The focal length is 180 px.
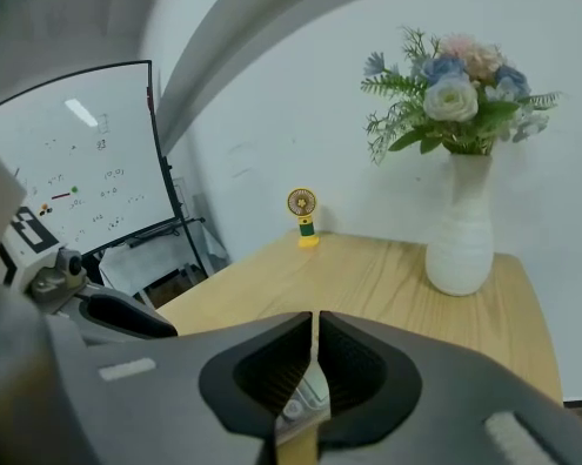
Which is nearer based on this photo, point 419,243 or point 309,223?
point 419,243

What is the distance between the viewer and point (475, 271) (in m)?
0.154

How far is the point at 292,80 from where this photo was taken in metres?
0.391

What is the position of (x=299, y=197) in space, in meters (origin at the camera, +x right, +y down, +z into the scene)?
(0.019, -0.085, 0.426)

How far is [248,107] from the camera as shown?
539 mm

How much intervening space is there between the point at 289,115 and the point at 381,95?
0.258 metres

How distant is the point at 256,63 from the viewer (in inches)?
17.31

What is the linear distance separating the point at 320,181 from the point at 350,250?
8.14 inches

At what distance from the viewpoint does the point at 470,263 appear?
0.510 ft

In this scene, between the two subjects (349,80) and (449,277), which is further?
(349,80)

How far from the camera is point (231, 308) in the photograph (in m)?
0.298

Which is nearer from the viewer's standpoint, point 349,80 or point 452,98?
point 452,98

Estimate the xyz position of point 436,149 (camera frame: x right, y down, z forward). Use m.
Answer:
(0.272, -0.158, 0.248)

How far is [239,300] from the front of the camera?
31.6cm

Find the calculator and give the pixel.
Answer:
(301, 402)

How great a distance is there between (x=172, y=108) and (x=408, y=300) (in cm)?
142.4

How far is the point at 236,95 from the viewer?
555 mm

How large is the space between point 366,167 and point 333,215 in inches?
6.45
